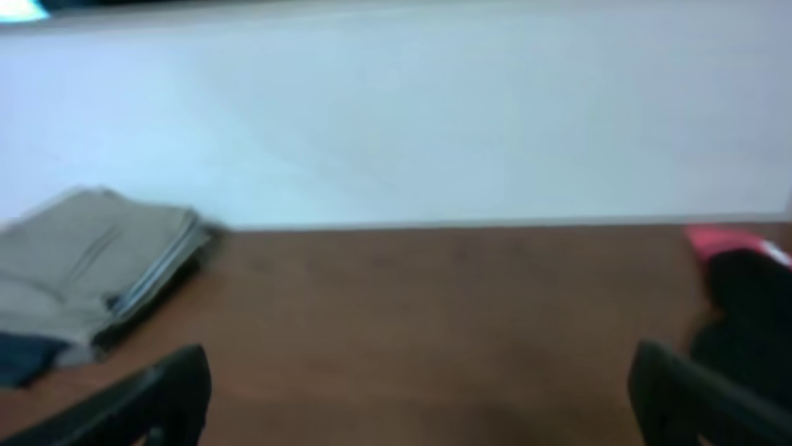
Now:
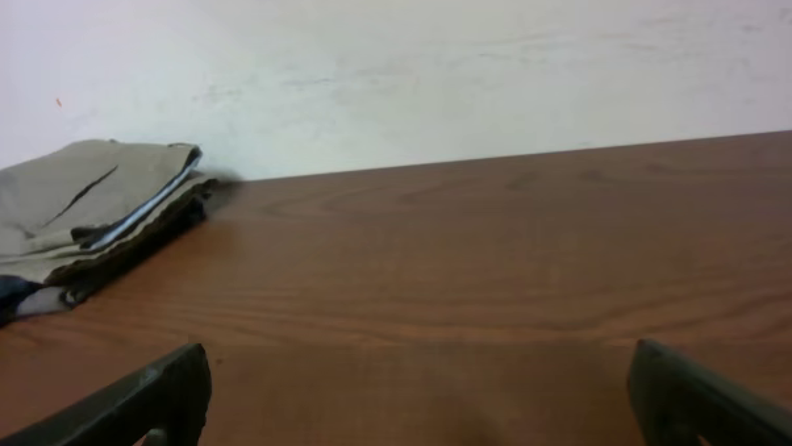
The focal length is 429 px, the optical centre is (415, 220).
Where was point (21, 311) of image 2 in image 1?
[61, 363]
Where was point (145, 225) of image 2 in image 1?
[159, 288]
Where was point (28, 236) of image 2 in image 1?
[59, 299]
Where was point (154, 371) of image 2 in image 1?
on the gripper
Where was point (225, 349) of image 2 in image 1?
[245, 398]
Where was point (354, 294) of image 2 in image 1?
[339, 351]
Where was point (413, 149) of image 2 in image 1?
[378, 211]
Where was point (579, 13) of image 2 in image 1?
[510, 125]
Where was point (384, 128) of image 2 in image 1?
[355, 194]
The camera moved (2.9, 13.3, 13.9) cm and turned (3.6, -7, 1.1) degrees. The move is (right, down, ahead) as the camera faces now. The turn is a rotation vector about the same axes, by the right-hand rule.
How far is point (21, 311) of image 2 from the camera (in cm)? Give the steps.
Same point in image 1: (61, 363)
Lens distortion: small
Corrected for the turn = (61, 363) rotated by (-3.6, 7, -1.1) degrees = (138, 386)
Parallax in x = 138 - 21 = 117 px
Pixels from centre = 138 - 415 = -277 px
Depth = (focal length * move right - pixels from centre * move ahead) / parallax = (429 * 2.9 - (-277) * 13.9) / 117 = (1244.1 - (-3850.3)) / 117 = 5094.4 / 117 = 43.5 cm
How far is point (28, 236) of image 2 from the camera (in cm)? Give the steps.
Same point in image 1: (59, 299)
Lens distortion: small
Corrected for the turn = (59, 299) rotated by (-3.6, 7, -1.1) degrees = (137, 325)
Parallax in x = 137 - 28 = 109 px
Pixels from centre = 137 - 415 = -278 px
Depth = (focal length * move right - pixels from centre * move ahead) / parallax = (429 * 2.9 - (-278) * 13.9) / 109 = (1244.1 - (-3864.2)) / 109 = 5108.3 / 109 = 46.9 cm
